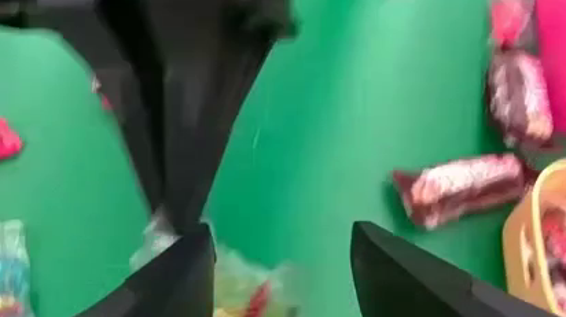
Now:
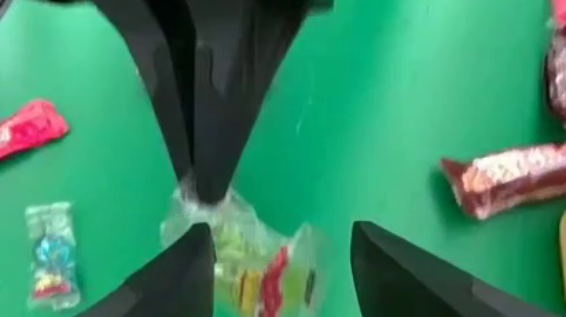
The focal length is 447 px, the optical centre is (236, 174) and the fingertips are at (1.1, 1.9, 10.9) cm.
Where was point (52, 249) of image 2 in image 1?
[5, 270]
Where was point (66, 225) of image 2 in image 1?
[20, 245]
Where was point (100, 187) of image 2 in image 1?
[57, 206]
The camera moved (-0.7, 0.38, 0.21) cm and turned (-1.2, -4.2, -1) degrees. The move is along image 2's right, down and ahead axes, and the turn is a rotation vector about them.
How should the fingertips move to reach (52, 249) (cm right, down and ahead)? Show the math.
Same point in image 1: (5, 270)
Lens distortion: small
Without the rotation = (5, 270) rotated by (1.2, 4.2, 1) degrees = (44, 254)
Disparity in x = 44 - 52 = -8 px, too small to triangulate
Estimated depth: about 30.4 cm
Right of the camera = (x - centre x) * depth / focal length = (52 - 236) * 30.4 / 447 = -12.5 cm
Down from the camera = (y - centre y) * depth / focal length = (249 - 174) * 30.4 / 447 = 5.1 cm
From the fingertips = (right, down, depth) - fingertips = (-12.5, 5.1, 30.4) - (1.1, 1.9, 10.9) = (-13.6, 3.2, 19.5) cm
Is that point where the fingertips would close? no
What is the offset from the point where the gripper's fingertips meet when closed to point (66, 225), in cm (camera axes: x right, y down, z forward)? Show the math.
Same point in image 1: (20, 245)
Lens distortion: small
Without the rotation = (20, 245) rotated by (1.2, 4.2, 1) degrees = (59, 230)
Disparity in x = 59 - 66 = -7 px, too small to triangulate
Estimated depth: about 31.3 cm
Right of the camera = (x - centre x) * depth / focal length = (66 - 236) * 31.3 / 447 = -11.9 cm
Down from the camera = (y - centre y) * depth / focal length = (225 - 174) * 31.3 / 447 = 3.6 cm
From the fingertips = (right, down, depth) - fingertips = (-11.9, 3.6, 31.3) - (1.1, 1.9, 10.9) = (-13.0, 1.7, 20.4) cm
Is that point where the fingertips would close? no
